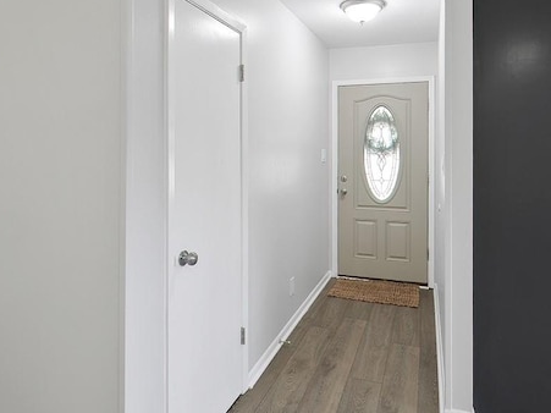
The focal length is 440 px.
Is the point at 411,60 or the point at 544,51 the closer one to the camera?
the point at 544,51

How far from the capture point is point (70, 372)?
160 cm

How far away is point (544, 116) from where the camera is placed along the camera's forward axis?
6.40 ft

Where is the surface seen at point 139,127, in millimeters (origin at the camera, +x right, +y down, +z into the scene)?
(-459, -268, 1532)

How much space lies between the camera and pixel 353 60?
15.1 ft

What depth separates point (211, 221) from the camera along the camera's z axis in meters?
2.09

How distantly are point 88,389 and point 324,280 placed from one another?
3193 mm

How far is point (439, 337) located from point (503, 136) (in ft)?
5.33

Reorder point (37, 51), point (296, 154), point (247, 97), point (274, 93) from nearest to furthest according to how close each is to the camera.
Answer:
1. point (37, 51)
2. point (247, 97)
3. point (274, 93)
4. point (296, 154)

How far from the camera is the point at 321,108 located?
14.5ft

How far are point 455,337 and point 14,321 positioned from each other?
6.28ft

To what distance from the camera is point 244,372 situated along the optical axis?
2.44 m

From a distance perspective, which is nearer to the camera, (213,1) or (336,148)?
(213,1)

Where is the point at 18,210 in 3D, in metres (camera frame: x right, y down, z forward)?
(-0.94, 0.02, 1.68)

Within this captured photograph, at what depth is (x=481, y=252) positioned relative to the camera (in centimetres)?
207

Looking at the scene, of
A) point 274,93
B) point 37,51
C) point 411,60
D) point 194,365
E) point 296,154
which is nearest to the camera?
point 37,51

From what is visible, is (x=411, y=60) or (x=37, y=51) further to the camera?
(x=411, y=60)

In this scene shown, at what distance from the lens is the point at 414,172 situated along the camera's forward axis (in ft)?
14.6

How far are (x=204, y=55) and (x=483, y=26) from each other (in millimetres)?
1300

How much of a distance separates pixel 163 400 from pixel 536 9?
2.31 metres

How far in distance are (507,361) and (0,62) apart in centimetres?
249

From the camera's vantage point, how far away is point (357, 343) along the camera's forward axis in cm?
305

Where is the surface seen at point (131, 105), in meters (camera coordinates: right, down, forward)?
(-0.47, -0.33, 1.48)
